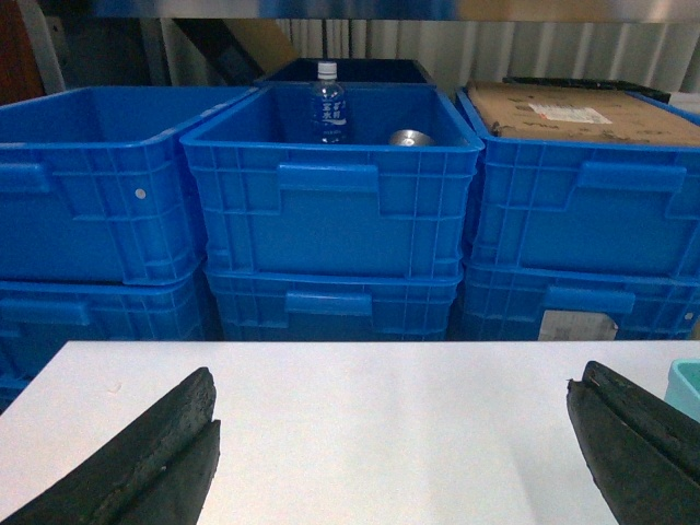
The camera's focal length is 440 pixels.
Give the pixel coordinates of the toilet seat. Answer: I can't see the toilet seat here.
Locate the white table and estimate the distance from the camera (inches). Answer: 383,416, 16.3 in
